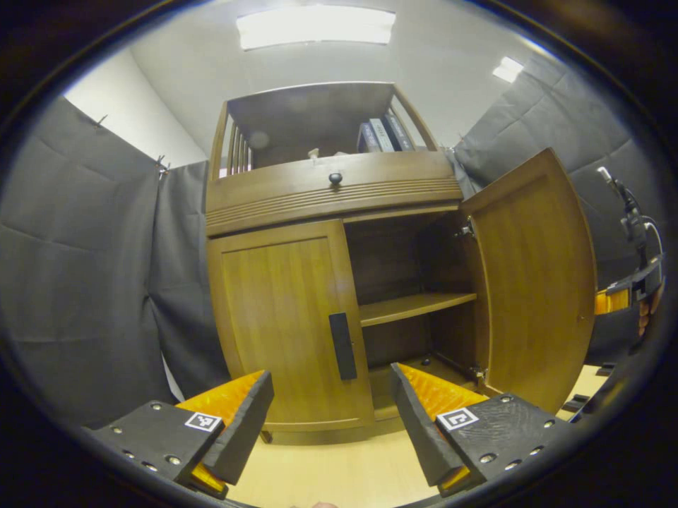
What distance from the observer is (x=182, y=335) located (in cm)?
84.7

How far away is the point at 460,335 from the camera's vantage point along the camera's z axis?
53.6 centimetres

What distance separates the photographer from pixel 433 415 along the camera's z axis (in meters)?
0.072

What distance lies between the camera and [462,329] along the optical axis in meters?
0.520

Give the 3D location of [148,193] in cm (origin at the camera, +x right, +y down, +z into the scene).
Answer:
(-114.6, -42.9, 96.2)

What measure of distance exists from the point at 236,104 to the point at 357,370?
1.058 m

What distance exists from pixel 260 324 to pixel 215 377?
842 millimetres

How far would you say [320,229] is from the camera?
437 mm

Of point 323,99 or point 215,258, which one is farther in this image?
point 323,99

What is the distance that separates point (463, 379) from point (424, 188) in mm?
586

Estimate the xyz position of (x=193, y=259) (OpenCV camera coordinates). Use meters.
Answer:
(-0.723, 0.031, 0.962)

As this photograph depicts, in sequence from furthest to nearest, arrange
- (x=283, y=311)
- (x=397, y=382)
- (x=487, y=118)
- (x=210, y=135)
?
(x=210, y=135) > (x=487, y=118) > (x=283, y=311) > (x=397, y=382)

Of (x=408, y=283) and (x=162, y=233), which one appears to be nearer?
(x=408, y=283)

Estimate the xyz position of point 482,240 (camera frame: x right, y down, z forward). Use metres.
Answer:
(0.302, -0.033, 0.409)

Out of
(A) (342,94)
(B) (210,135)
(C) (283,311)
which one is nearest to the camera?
(C) (283,311)

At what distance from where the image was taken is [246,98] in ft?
2.046

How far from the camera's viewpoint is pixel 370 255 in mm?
772

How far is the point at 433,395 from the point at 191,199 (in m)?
1.399

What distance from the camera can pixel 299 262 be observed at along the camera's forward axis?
42.5cm

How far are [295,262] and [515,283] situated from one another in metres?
0.423

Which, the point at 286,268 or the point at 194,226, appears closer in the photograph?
the point at 286,268

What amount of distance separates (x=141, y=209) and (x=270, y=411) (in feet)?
4.223

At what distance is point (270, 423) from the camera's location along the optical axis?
1.172 ft
